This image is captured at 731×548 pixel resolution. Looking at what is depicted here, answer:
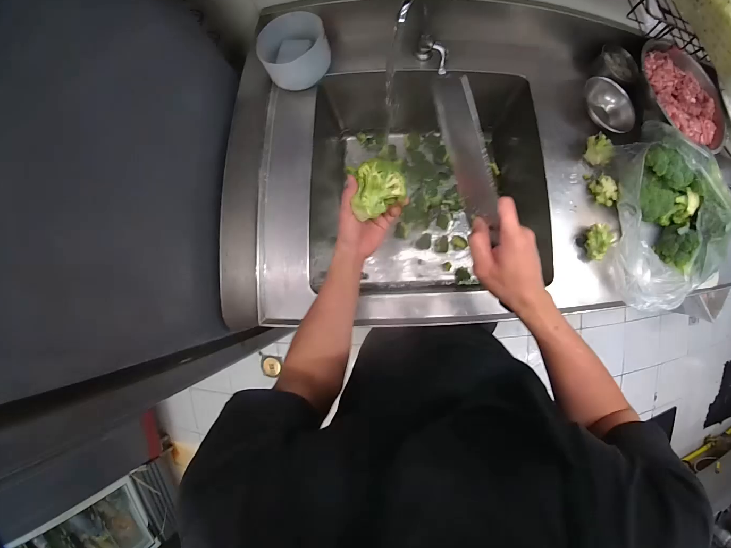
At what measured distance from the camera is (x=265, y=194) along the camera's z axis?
672 millimetres

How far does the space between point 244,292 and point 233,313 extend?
0.064 meters

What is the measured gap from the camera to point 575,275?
2.067 ft

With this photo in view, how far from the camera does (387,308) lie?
25.82 inches

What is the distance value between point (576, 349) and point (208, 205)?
594mm

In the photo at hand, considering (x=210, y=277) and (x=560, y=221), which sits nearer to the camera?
(x=210, y=277)

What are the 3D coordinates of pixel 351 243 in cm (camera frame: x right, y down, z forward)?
(-2.2, -4.9, 53.6)

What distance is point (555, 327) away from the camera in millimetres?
345

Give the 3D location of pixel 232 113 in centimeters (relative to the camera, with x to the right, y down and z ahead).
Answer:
(-26.1, -29.2, 52.5)

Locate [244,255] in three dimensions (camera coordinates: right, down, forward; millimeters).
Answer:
(-243, -33, 623)

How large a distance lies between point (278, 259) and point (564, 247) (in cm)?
61.6

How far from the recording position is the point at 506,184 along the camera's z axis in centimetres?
95.0

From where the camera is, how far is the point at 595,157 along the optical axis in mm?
547

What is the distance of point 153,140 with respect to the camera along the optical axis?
46.3cm

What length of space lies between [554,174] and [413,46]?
0.443 meters

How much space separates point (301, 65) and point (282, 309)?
52.8cm

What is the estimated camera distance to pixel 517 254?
12.77 inches

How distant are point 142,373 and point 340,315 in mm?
310

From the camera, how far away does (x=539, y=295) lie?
1.156ft

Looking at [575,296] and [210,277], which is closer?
[210,277]
